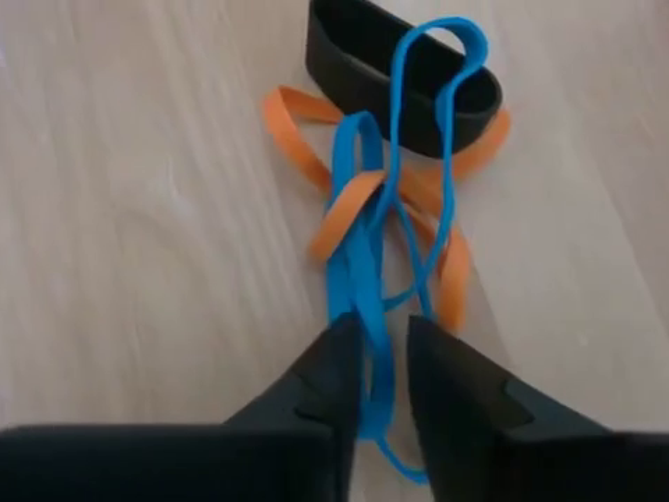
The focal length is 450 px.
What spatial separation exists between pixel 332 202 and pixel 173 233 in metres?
0.047

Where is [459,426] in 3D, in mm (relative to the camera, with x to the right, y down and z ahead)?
(20, 28, 71)

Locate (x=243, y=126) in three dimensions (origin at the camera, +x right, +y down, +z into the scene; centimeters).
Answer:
(-2.7, -3.7, 13.6)

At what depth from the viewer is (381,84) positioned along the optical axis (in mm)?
114

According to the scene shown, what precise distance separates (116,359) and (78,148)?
0.205 feet

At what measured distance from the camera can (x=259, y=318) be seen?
12.4 cm

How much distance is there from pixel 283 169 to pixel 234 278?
3.4 centimetres

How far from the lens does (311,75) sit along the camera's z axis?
0.137 meters

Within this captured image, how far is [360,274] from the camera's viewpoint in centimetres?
11.1

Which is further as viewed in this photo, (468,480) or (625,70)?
(625,70)

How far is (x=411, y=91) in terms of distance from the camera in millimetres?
113

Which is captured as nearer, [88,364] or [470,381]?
[470,381]

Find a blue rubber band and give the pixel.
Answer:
(378, 265)

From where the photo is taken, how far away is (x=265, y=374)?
121 millimetres

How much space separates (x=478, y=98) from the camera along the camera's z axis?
0.115m

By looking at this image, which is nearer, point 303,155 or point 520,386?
point 520,386

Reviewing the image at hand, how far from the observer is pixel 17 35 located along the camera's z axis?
0.462 feet
